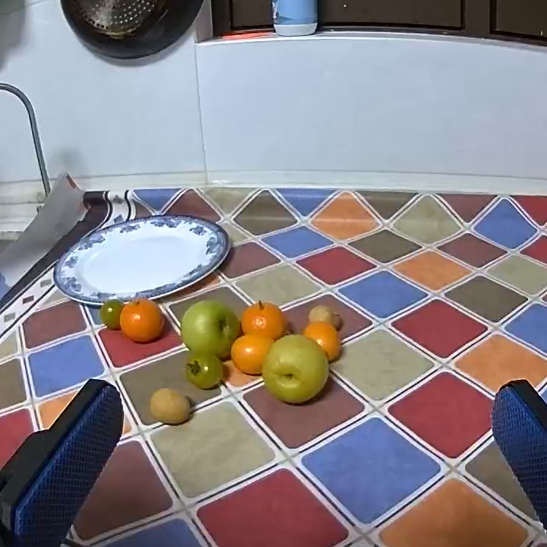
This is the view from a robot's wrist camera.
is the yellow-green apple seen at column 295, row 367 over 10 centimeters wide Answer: no
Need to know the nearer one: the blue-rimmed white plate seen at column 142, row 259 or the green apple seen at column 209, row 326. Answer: The green apple is closer.
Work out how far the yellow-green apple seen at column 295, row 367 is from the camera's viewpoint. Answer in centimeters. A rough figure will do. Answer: Maybe 31 centimeters.
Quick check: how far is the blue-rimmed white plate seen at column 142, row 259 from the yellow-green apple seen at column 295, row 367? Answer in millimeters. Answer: About 303 millimeters apart.
